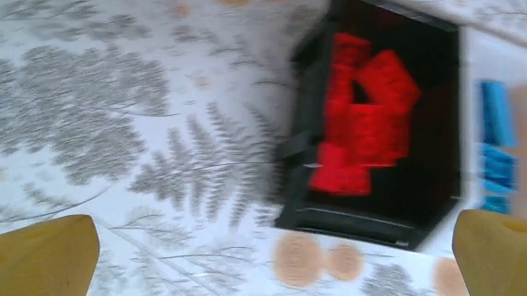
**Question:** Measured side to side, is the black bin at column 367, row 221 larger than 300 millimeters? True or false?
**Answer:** false

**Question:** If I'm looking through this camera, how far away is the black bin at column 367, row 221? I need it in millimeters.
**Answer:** about 258 millimeters

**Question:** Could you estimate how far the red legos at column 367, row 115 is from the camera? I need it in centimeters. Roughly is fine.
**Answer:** about 29 centimeters

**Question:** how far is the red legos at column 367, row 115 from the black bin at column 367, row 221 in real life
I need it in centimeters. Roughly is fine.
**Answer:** about 8 centimeters

